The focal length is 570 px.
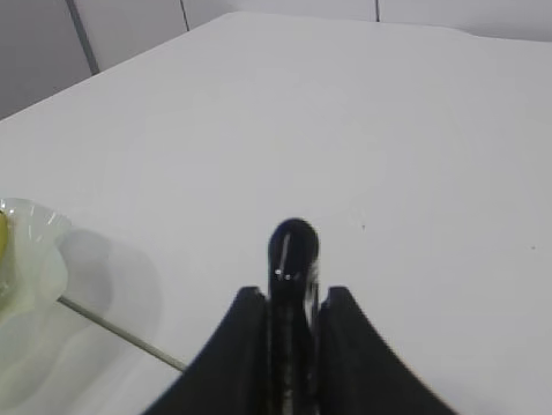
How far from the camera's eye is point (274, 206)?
0.49 metres

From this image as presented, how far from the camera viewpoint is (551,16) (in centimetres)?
68.2

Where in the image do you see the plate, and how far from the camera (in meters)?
(35, 275), 0.409 meters

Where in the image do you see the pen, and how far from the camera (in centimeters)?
(291, 324), 10.0 centimeters

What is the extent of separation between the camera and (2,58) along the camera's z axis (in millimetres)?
1300

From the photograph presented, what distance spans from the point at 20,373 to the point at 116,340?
0.195ft

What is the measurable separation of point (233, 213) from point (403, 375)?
40.9 centimetres

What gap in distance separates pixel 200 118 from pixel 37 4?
2.899ft

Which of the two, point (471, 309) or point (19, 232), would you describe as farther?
point (19, 232)

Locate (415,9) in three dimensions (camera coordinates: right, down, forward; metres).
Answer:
(0.198, -0.281, 0.791)

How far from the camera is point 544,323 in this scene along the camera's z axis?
0.34m

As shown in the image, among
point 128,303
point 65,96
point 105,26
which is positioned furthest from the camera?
point 105,26

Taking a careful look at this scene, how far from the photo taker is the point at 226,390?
81mm

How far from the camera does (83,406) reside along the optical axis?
0.35 meters

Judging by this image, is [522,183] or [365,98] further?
[365,98]

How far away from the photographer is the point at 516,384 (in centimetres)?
30.9

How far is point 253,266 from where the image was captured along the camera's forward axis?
0.43 metres

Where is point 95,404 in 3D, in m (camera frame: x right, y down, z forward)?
(-0.106, 0.115, 0.345)

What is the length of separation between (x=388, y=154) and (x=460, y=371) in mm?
252
